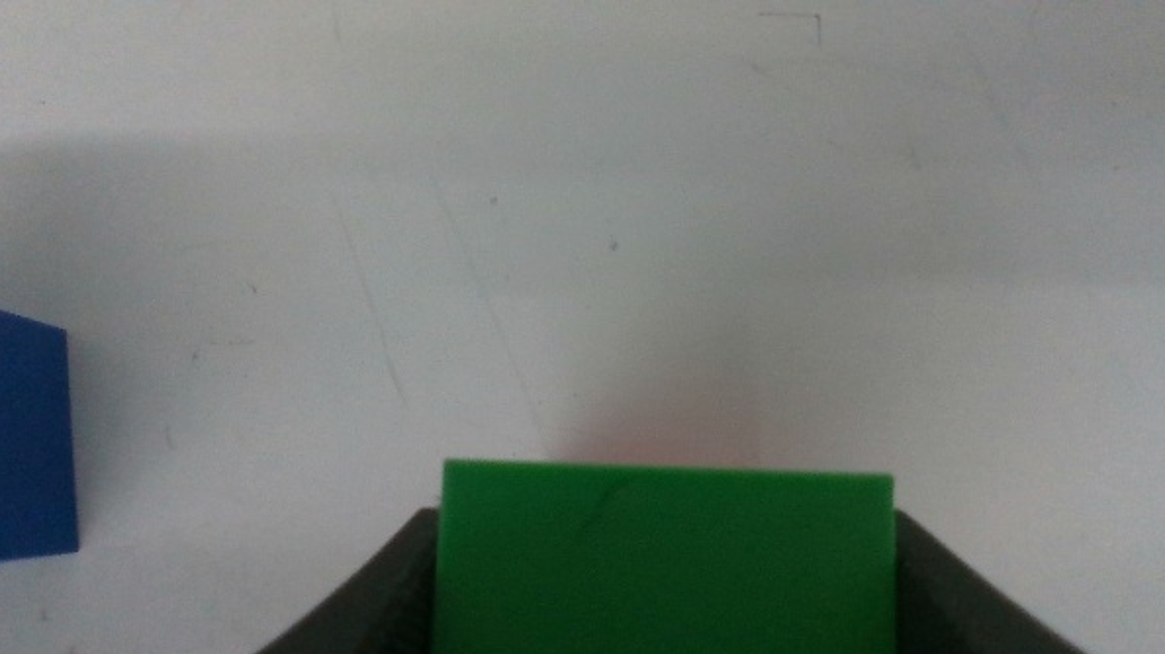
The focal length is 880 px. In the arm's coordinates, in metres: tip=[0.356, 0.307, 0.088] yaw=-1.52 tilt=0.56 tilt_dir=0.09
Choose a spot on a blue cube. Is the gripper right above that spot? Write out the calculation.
Blue cube: at (24, 459)
Going straight down, the gripper lands at: (650, 586)
Offset right in the image: about -0.121 m
Offset up in the image: about 0.020 m
Image right, in the arm's axes = (cos(yaw), sin(yaw)) = (cos(-1.52), sin(-1.52)) = (0.051, -0.999)
Image up, in the arm's axes = (-sin(yaw), cos(yaw)) = (0.999, 0.051)
Move = offset right * image right + offset up * image up = -0.121 * (0.051, -0.999) + 0.020 * (0.999, 0.051) = (0.014, 0.122) m
Goal = tip + move = (0.356, 0.307) + (0.014, 0.122) = (0.370, 0.429) m
Distance to move = sqrt(0.014^2 + 0.122^2) = 0.123 m
Lined up (within 0.02 m)? 0.123 >= 0.02, so no
